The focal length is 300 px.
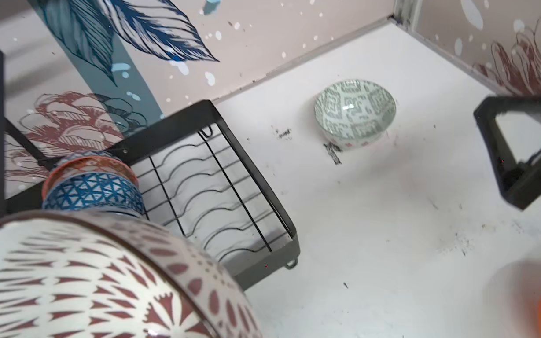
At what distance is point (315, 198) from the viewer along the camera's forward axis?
43.7 centimetres

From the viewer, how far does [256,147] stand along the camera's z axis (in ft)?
1.69

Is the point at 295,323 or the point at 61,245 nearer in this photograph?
the point at 61,245

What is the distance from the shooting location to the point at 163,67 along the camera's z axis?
0.56 m

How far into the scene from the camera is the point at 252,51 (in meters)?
0.62

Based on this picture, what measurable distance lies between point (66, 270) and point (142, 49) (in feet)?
1.64

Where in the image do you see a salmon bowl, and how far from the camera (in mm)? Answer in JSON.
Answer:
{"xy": [91, 164], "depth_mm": 384}

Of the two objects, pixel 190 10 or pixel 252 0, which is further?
pixel 252 0

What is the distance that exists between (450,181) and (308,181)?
7.84 inches

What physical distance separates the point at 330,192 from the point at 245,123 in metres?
0.21

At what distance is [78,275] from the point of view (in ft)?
0.36

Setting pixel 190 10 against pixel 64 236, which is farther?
pixel 190 10

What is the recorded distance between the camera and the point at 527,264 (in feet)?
1.12

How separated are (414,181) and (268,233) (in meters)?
0.22

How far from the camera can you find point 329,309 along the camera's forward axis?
343 mm

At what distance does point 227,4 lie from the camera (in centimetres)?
54.7

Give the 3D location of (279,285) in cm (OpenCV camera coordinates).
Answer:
(1.1, 14.0, 36.8)

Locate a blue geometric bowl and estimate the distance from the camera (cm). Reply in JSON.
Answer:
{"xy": [91, 194], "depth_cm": 36.5}

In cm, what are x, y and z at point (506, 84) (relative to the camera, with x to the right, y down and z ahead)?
(43.5, -14.2, 56.2)
